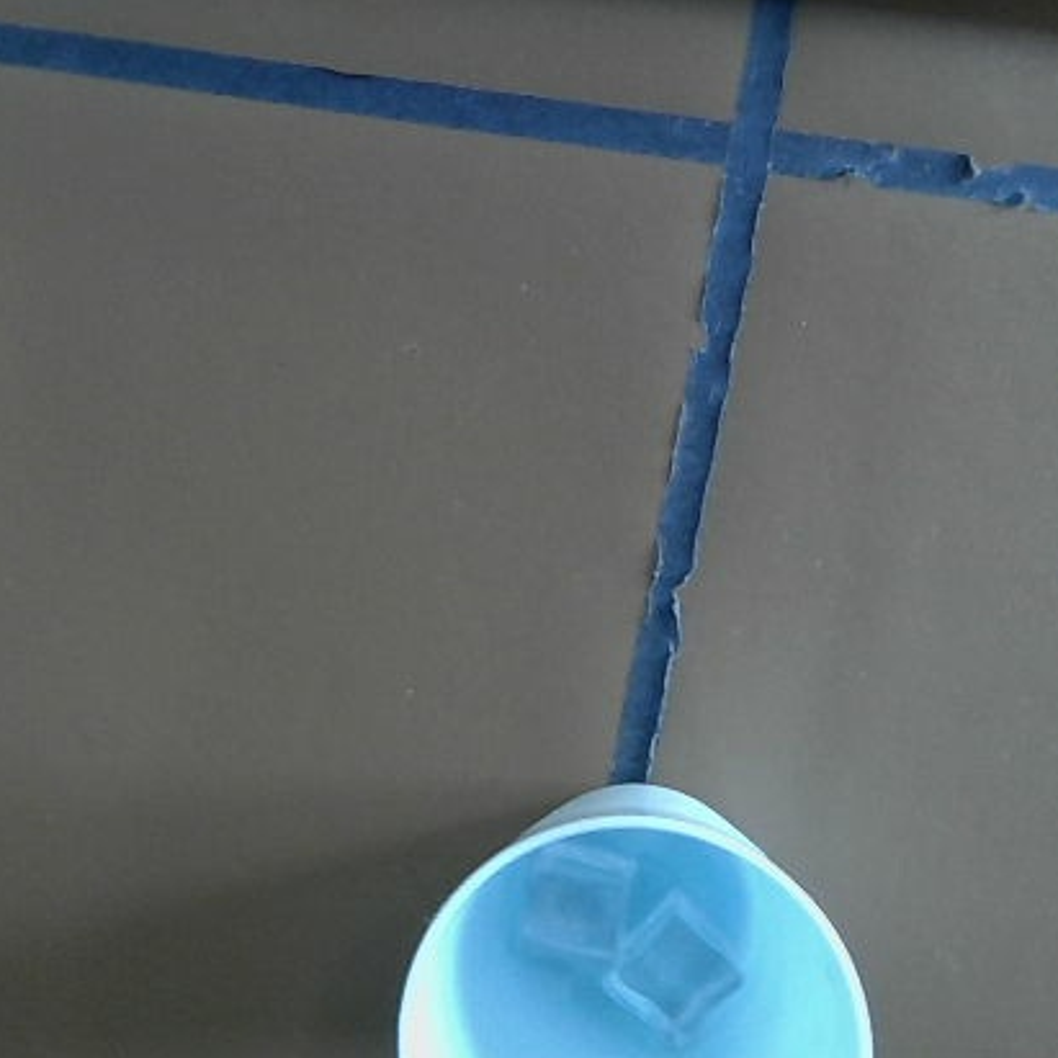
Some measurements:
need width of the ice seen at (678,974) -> 2.3 centimetres
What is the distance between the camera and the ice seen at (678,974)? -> 26.5 centimetres
